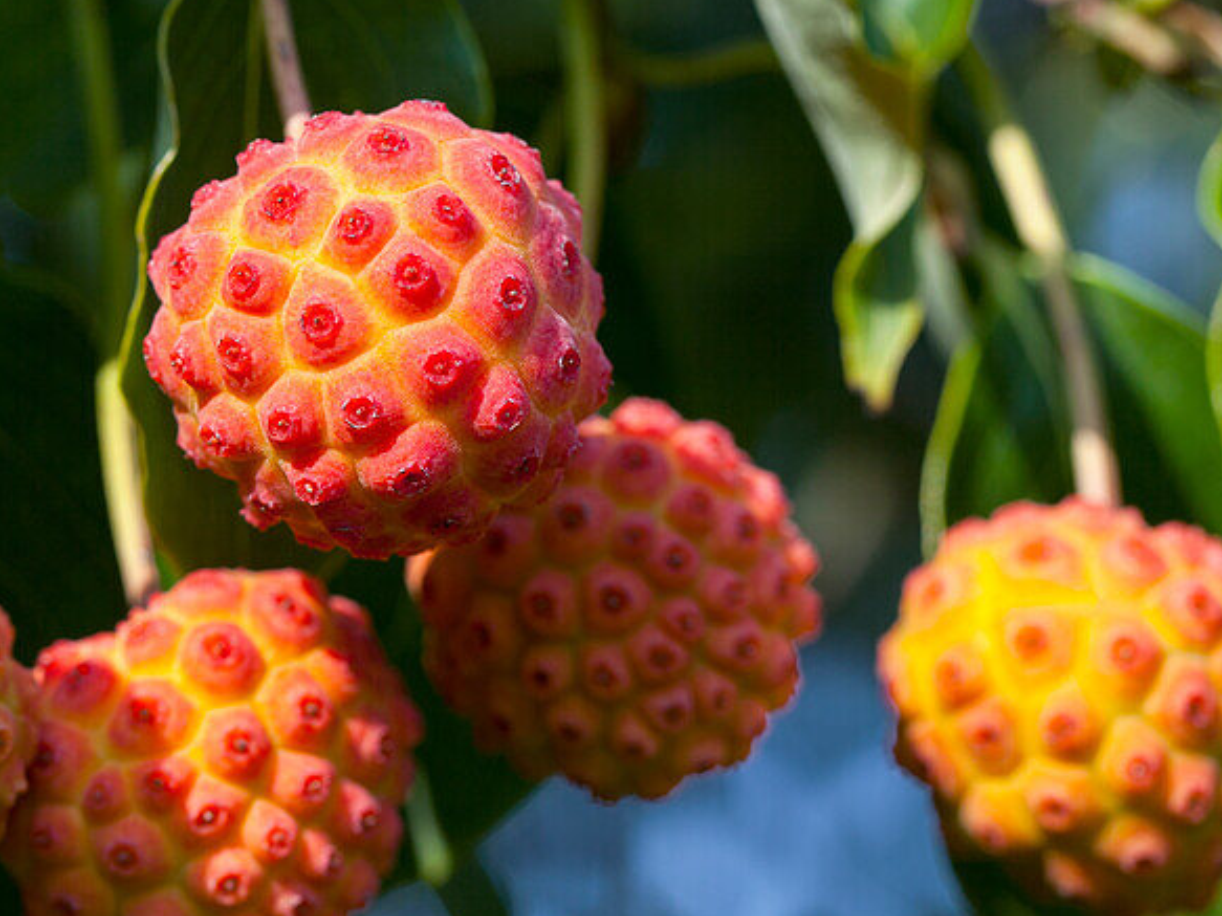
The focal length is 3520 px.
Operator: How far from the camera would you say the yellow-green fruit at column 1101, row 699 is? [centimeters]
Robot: 17.4 centimeters
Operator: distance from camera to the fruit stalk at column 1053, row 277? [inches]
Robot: 7.7 inches
